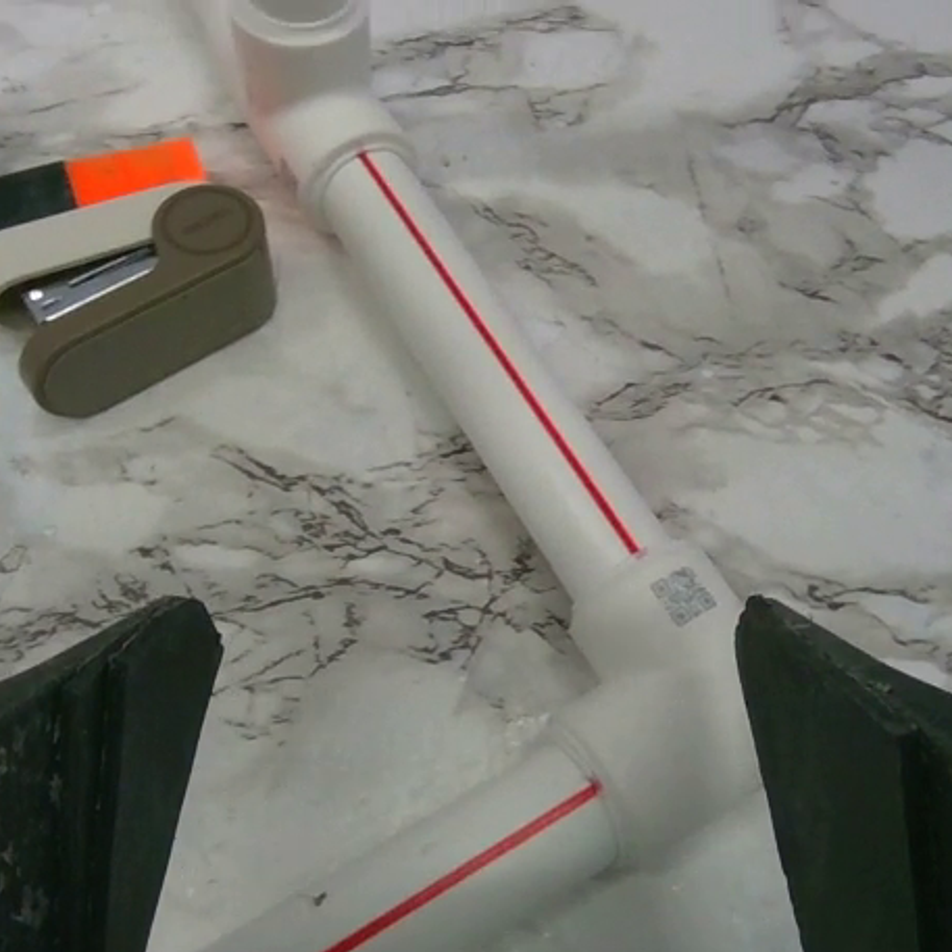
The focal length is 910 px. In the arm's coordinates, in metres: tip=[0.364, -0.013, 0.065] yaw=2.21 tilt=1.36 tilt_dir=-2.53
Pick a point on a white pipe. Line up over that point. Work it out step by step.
White pipe: at (346, 942)
Spot straight below the gripper: (451, 703)
Offset right in the picture ≈ -0.018 m
Offset up in the picture ≈ -0.048 m
Picture right, in the arm's axes = (cos(yaw), sin(yaw)) = (cos(2.21), sin(2.21)) = (-0.597, 0.803)
Picture up, in the arm's axes = (-sin(yaw), cos(yaw)) = (-0.803, -0.597)
Move = offset right × picture right + offset up × picture up = -0.018 × (-0.597, 0.803) + (-0.048) × (-0.803, -0.597) = (0.049, 0.014) m
New position = tip + move = (0.364, -0.013) + (0.049, 0.014) = (0.413, 0.001) m
Distance to move = √(0.049² + 0.014²) = 0.051 m
Lined up before moving (within 0.02 m)? 0.051 ≥ 0.02, so no
